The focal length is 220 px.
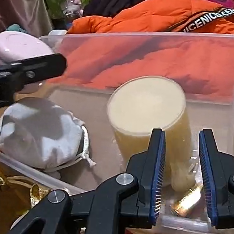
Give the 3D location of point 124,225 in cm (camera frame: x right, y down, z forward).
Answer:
(0.0, 3.7, 7.1)

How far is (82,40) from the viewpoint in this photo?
23.7cm

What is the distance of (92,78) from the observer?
0.900 ft

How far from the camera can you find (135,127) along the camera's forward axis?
0.136 m

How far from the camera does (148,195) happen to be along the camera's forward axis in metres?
0.075

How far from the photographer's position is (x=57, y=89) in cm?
30.8

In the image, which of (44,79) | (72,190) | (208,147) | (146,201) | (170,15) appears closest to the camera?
(146,201)

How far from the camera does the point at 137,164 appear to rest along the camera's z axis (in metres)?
0.092

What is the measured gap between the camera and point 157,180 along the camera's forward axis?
0.082 meters

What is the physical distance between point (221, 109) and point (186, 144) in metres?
0.089

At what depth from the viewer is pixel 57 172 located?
18.4 cm

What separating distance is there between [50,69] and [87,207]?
0.407 ft

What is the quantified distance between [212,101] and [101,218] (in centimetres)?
19.1

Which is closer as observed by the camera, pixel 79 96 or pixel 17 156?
pixel 17 156

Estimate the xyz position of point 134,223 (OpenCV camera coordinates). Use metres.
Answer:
(0.004, 0.036, 0.070)

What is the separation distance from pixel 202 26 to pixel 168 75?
0.579 ft

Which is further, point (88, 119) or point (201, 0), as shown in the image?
point (201, 0)
